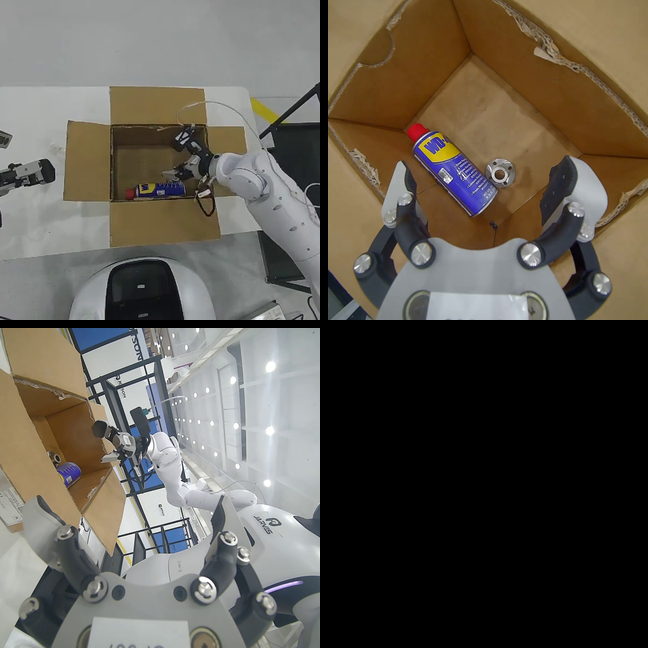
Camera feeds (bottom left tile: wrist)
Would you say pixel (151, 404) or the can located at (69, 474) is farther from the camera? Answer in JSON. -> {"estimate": "pixel (151, 404)"}
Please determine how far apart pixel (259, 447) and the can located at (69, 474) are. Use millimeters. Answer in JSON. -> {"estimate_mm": 5863}
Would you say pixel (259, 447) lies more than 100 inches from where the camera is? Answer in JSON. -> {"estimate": true}
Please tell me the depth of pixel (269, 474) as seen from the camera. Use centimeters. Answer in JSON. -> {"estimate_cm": 491.2}
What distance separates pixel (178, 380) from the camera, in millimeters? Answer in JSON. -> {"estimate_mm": 5747}
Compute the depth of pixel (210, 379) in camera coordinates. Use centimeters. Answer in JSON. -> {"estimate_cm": 529.4}
